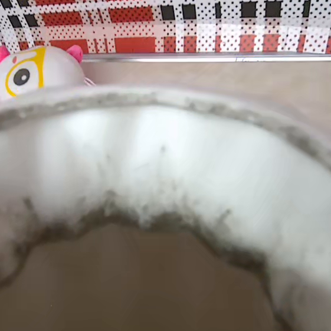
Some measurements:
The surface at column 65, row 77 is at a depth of 45 centimeters.
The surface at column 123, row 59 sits 60 centimeters from the camera.
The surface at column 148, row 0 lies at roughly 55 centimeters from the camera.
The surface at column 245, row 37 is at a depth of 56 centimeters.
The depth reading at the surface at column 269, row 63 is 53 centimeters.
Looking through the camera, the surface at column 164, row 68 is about 56 centimeters away.
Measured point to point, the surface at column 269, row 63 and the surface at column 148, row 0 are 18 centimeters apart.
